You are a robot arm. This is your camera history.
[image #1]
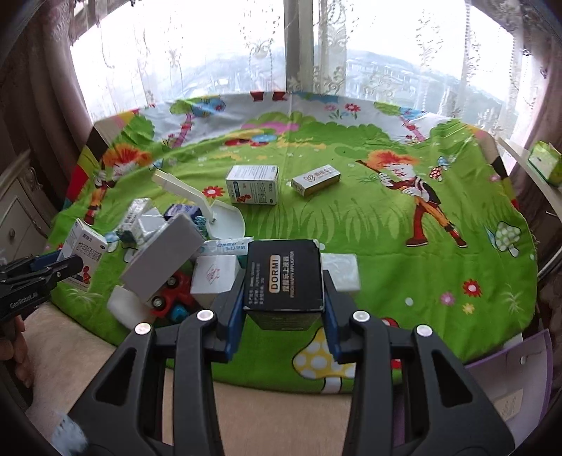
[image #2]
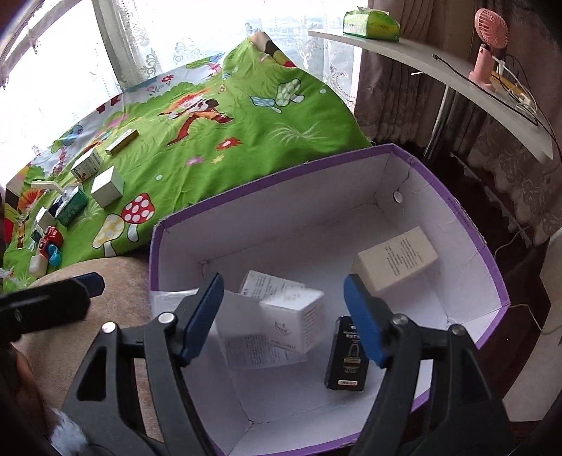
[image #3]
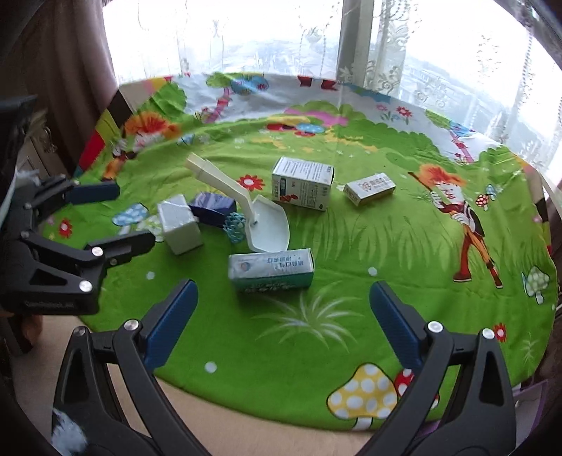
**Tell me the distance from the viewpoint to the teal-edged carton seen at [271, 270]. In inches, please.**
6.7 in.

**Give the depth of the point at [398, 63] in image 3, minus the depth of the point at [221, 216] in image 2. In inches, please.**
6.0 in.

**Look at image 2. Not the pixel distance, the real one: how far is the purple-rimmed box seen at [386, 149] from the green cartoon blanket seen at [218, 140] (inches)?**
9.0 in.

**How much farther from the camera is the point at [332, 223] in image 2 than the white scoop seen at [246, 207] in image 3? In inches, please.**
4.6 in.

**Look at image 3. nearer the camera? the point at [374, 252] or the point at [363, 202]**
The point at [374, 252].

